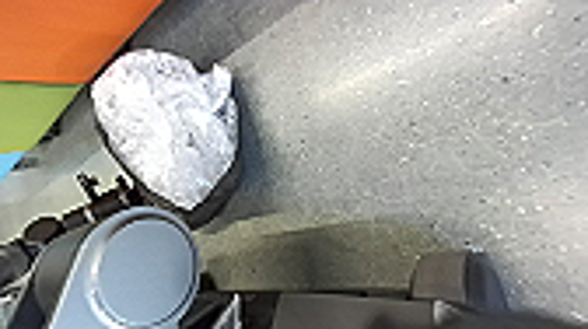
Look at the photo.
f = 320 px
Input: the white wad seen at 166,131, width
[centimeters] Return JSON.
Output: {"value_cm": 24.5}
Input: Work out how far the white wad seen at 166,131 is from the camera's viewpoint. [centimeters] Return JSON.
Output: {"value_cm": 50.8}
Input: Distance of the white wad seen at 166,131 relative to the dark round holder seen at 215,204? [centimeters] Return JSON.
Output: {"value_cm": 16.4}
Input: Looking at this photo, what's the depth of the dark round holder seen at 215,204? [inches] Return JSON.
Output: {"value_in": 23.2}
